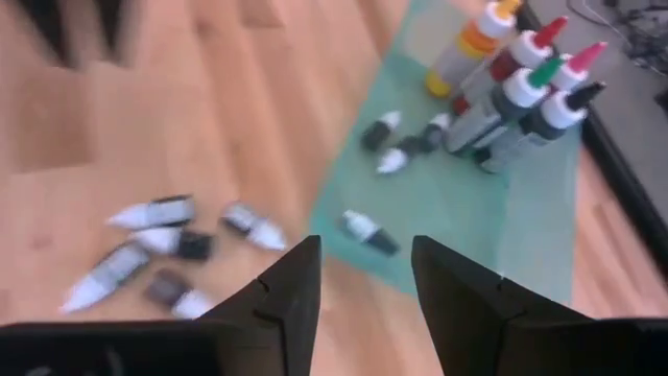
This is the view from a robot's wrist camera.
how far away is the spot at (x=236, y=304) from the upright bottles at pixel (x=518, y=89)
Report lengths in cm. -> 26.5 centimeters
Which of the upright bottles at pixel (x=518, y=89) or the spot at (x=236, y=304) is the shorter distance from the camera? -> The spot at (x=236, y=304)
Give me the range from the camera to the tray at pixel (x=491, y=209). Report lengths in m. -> 0.322 meters
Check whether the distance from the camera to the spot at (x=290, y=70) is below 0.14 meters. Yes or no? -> No
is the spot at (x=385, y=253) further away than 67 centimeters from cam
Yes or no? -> No
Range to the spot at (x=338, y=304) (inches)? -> 9.8 inches
